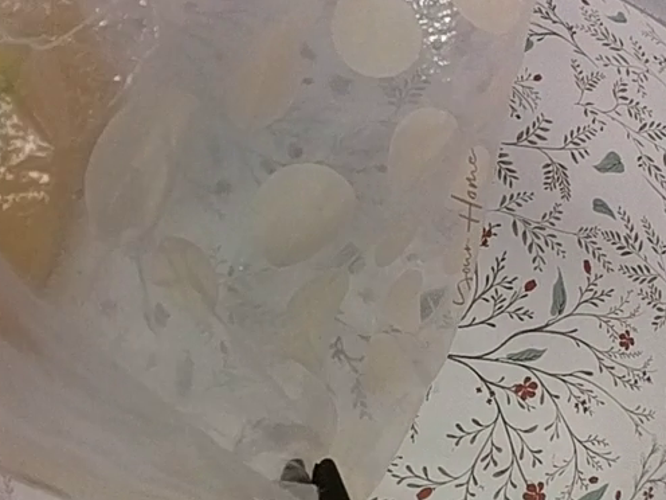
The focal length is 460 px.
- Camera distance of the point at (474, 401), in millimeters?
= 272
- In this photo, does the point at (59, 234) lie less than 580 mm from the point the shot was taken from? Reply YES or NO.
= YES.
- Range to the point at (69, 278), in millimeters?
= 266
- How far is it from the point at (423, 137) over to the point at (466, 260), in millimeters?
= 90
